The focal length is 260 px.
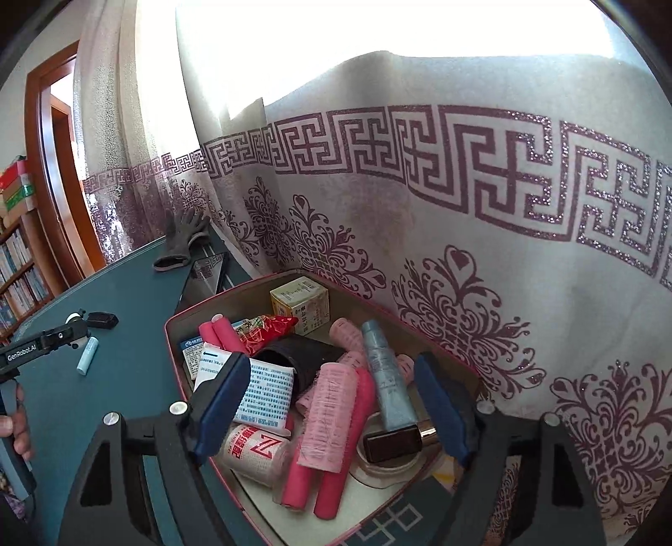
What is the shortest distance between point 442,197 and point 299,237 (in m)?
0.176

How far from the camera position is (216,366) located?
175 mm

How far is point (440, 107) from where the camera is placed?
80 mm

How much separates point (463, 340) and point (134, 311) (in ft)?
1.550

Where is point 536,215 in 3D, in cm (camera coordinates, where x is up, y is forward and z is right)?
(2.8, 7.4, 8.0)

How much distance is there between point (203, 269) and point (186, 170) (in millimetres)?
411

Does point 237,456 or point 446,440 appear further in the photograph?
point 237,456

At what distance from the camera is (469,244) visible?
0.110m

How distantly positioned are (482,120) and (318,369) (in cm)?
20.4

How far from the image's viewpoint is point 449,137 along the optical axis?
86 mm

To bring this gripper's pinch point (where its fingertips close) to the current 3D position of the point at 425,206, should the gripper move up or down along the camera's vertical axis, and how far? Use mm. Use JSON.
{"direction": "up", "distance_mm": 78}

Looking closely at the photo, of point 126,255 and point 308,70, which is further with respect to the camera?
point 126,255

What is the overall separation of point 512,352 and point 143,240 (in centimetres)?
85.2

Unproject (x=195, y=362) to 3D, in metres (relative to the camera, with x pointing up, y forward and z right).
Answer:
(-0.074, 0.221, -0.134)

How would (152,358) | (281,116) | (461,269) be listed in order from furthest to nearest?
(152,358) > (281,116) > (461,269)

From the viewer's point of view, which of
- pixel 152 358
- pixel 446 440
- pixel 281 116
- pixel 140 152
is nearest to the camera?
pixel 446 440

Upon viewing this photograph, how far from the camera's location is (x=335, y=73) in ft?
0.426

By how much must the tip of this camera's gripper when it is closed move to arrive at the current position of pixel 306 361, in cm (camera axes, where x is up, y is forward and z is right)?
(-2.4, 7.4, -2.1)

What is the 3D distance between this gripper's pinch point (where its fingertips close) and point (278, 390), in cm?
7.1

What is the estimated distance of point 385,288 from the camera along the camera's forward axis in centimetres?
22.8

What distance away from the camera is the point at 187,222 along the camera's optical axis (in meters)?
0.534

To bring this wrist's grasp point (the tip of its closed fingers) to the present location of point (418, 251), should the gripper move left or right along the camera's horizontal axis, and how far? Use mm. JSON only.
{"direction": "right", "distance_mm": 52}

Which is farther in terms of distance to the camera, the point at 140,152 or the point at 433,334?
the point at 140,152

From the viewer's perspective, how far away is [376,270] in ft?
0.734

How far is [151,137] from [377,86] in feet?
2.365

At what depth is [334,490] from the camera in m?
0.127

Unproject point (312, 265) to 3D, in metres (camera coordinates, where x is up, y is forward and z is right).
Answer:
(0.024, 0.286, -0.021)
